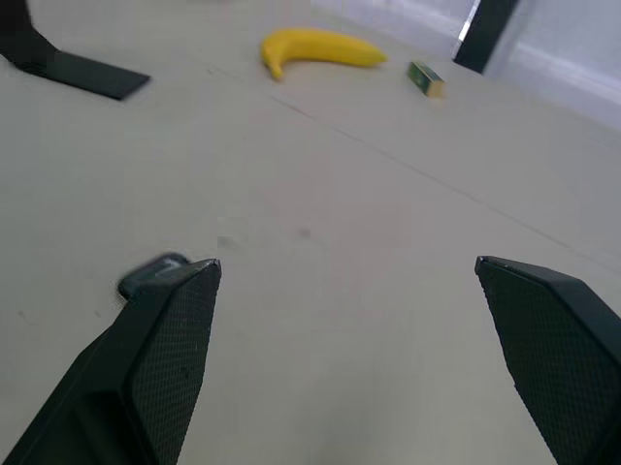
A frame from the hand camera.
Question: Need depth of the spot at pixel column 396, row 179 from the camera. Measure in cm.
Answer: 33.6 centimetres

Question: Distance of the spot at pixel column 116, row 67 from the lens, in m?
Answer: 0.380 metres

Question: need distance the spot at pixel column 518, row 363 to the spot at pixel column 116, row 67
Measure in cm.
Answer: 42.8 centimetres

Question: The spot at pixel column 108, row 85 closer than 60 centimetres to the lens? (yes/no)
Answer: yes

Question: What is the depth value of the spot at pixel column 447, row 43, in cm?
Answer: 75.6 centimetres

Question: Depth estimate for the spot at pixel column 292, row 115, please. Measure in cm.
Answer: 38.5 centimetres

